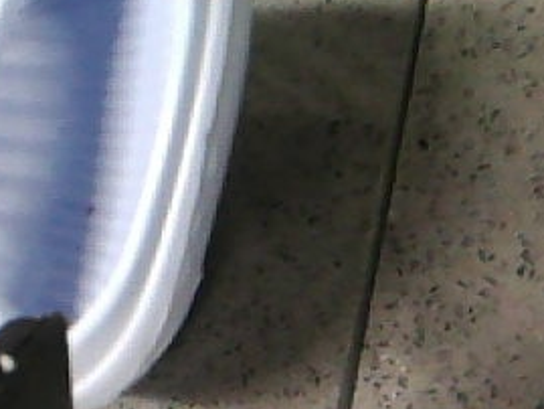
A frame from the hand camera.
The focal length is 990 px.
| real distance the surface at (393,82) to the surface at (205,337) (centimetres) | 8 |
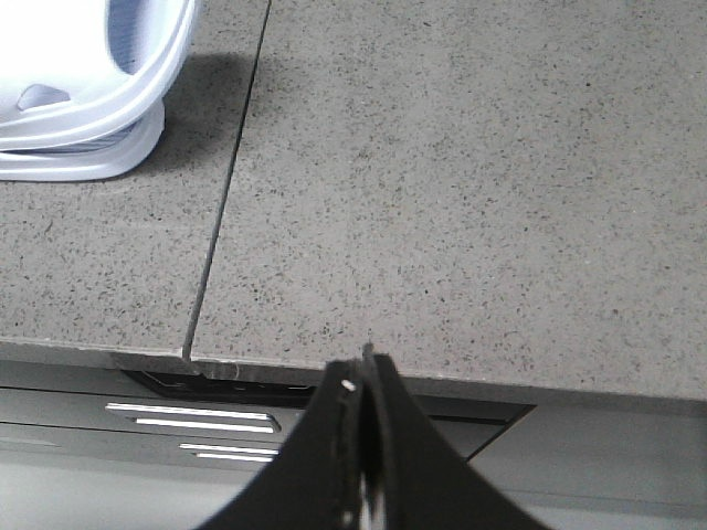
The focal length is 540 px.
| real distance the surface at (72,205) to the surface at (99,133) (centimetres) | 6 |
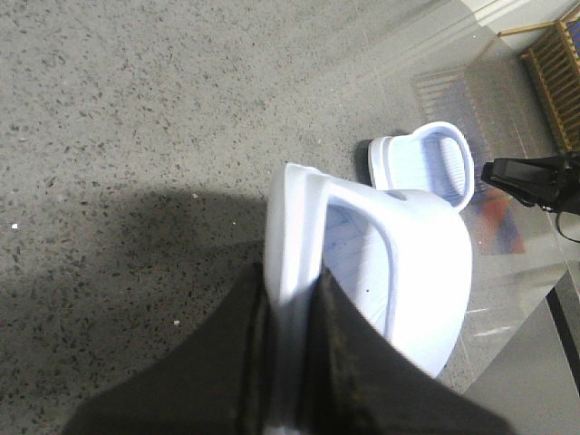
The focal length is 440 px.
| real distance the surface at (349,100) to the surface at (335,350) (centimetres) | 37 |
